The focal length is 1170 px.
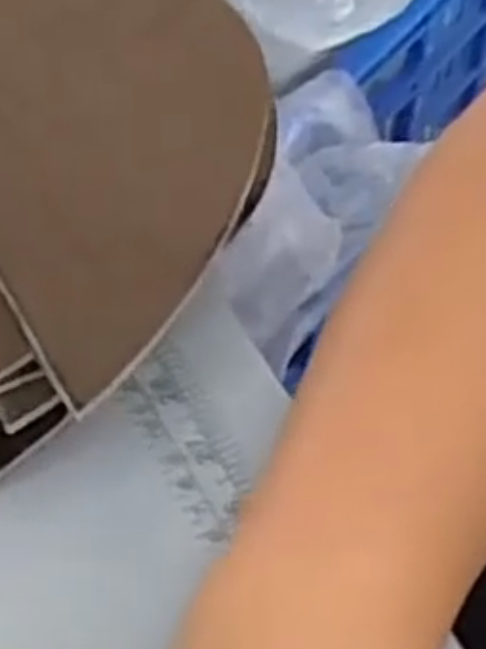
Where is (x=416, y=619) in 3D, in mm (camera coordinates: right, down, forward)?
(40, 69, 272)

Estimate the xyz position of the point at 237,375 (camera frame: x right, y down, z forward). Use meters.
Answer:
(-0.002, 0.017, 0.384)

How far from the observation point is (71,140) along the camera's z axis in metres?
0.366

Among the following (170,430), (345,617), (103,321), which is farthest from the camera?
(170,430)

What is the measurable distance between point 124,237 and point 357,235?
1.031 feet

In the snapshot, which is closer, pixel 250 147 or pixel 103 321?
pixel 103 321

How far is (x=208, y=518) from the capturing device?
34.8 cm

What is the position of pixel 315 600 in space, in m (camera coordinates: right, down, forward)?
(0.016, 0.062, 0.262)

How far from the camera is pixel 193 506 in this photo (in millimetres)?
350

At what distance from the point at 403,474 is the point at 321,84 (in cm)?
44.9

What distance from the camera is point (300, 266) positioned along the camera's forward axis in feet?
1.997

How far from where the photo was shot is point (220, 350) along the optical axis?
39.0 centimetres

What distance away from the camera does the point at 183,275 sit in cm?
34.1

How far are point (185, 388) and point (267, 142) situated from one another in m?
0.082

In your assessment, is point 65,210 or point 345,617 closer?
point 345,617

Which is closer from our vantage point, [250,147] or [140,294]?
[140,294]

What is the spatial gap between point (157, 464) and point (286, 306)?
25.5 centimetres

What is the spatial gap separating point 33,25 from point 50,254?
10.2cm

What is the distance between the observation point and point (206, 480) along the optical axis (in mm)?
356

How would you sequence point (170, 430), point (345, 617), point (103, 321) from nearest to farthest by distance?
point (345, 617) < point (103, 321) < point (170, 430)

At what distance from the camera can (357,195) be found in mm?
652

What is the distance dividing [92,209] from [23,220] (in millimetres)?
21

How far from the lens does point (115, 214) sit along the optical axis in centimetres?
34.9
